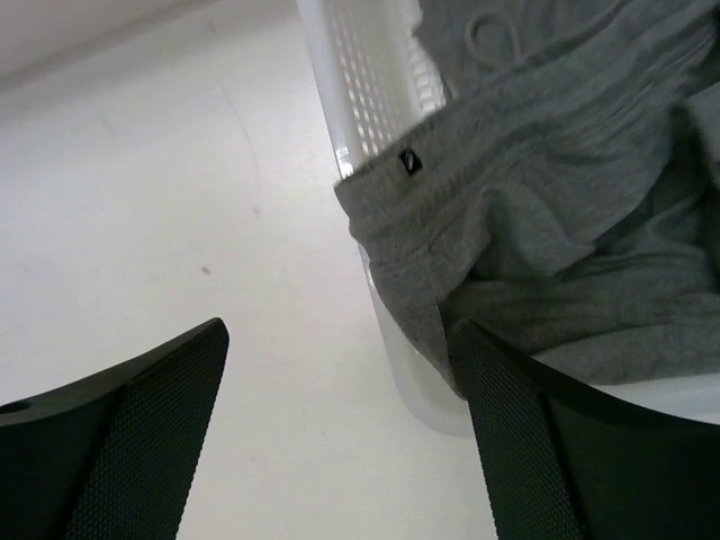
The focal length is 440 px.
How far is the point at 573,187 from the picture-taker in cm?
25.3

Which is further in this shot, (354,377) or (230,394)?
(230,394)

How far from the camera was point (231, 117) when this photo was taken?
369 millimetres

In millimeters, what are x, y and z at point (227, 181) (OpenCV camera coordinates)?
(-114, -82, 379)

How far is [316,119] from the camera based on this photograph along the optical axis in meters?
0.353

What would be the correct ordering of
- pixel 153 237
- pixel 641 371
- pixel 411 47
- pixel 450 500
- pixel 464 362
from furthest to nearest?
pixel 153 237
pixel 450 500
pixel 411 47
pixel 641 371
pixel 464 362

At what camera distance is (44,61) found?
388 millimetres

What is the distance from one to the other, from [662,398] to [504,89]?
0.617ft

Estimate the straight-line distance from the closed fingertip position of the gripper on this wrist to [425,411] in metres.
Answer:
0.129

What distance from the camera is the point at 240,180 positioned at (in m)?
0.377

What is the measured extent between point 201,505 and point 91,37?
0.444 m

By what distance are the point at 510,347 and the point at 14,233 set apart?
51.0 cm

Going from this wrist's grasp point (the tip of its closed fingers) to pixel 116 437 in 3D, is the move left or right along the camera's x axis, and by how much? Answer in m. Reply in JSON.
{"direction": "left", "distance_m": 0.039}

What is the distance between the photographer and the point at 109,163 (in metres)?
0.402

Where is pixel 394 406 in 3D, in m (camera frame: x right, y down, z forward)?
(0.029, 0.110, 0.375)

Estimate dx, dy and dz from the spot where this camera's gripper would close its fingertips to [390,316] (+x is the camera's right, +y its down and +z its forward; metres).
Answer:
(0.024, 0.006, 0.101)

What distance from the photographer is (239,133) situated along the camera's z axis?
0.370 m

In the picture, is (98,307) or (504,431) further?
(98,307)

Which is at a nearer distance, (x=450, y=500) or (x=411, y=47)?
(x=411, y=47)

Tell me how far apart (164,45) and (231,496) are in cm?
41.8

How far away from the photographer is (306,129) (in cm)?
35.6

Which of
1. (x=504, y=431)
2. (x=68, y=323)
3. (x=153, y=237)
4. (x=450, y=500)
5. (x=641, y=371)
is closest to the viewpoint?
(x=504, y=431)

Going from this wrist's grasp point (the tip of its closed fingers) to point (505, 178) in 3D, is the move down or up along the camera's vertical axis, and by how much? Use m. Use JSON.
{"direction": "up", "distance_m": 0.075}

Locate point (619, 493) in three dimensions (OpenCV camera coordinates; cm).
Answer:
(3.5, 2.9, 5.9)

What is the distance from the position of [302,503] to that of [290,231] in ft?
0.832

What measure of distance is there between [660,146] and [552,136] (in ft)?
0.195

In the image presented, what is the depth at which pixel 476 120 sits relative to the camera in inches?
10.07
